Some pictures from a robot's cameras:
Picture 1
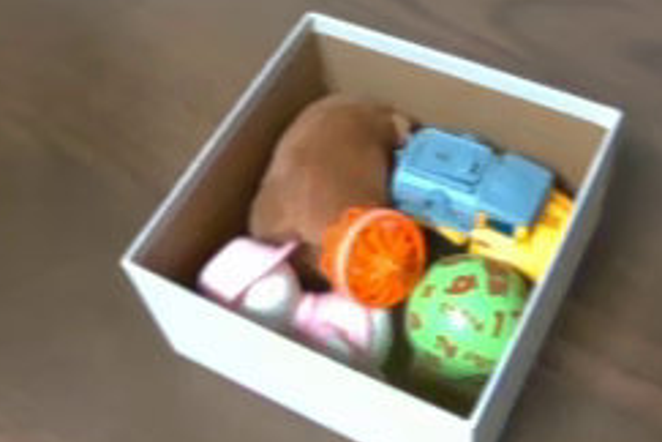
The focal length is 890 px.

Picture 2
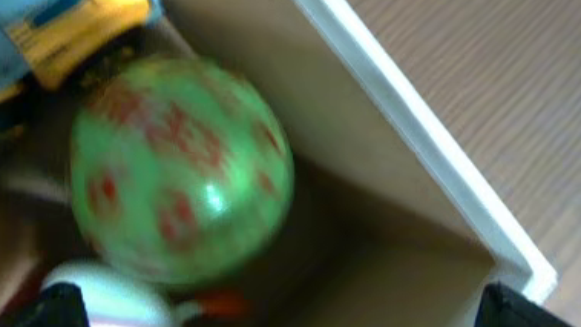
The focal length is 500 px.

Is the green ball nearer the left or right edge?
left

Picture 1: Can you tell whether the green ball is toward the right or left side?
right

